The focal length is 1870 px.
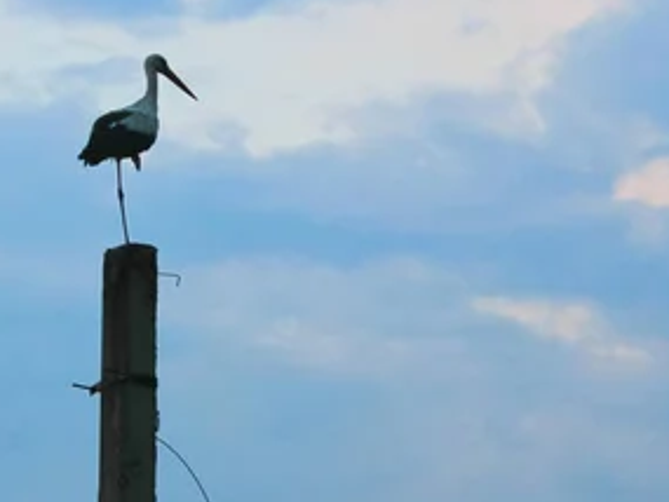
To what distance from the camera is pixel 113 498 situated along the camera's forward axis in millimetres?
7104

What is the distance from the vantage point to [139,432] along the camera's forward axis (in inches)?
282

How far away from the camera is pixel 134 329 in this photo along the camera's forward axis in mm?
7315

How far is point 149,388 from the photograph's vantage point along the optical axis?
7.27 metres

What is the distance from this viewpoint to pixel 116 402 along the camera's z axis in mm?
7203

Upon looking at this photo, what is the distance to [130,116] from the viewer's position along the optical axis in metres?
11.1

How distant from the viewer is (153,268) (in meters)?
7.39

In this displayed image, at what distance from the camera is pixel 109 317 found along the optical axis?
24.1 feet

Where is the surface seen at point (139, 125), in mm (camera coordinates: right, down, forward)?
(-1169, -754, 11194)

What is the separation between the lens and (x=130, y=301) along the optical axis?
734 cm

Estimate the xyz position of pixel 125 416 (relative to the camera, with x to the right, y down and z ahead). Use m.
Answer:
(-0.80, 0.64, 7.16)
